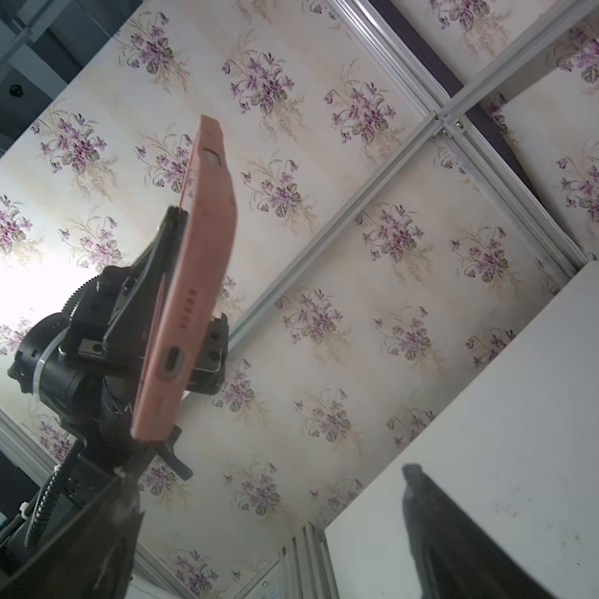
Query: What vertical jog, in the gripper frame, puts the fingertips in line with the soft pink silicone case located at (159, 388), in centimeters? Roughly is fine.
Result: Shift 3 cm up.
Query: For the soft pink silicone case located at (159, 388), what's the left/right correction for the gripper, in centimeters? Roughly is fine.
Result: It comes to 3 cm left.
